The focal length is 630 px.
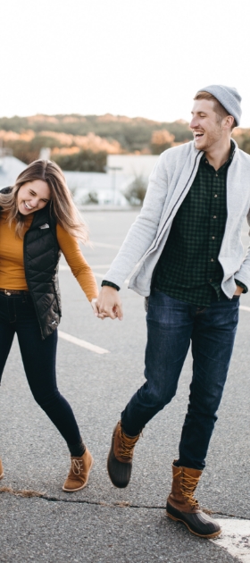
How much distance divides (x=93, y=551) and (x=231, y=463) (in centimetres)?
120

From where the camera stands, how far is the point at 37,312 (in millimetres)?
2961

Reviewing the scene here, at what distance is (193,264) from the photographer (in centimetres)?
275

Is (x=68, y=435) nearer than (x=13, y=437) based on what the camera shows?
Yes

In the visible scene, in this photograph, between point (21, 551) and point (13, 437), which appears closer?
point (21, 551)

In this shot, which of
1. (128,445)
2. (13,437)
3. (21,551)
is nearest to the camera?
(21,551)

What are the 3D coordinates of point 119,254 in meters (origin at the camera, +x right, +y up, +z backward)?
(-0.03, 0.12, -2.79)

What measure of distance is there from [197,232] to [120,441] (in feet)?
3.53

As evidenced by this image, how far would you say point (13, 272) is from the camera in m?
3.05

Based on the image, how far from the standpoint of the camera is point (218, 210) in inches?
108

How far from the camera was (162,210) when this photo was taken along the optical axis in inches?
109

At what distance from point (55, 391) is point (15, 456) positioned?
2.20ft

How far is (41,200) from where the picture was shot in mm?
3033

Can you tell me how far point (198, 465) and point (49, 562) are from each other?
0.80 meters

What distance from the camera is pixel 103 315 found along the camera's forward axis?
2.75 meters

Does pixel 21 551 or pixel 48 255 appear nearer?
pixel 21 551

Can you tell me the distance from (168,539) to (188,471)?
0.31 metres

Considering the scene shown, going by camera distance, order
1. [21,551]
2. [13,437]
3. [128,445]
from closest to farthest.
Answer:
[21,551]
[128,445]
[13,437]

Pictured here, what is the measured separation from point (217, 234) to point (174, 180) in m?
0.30

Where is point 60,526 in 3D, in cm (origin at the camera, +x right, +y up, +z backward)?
(-29, -108, -277)

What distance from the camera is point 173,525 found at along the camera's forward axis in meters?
2.85

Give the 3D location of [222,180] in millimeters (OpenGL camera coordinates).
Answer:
(429, 444, -2752)

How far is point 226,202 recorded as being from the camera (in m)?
2.73
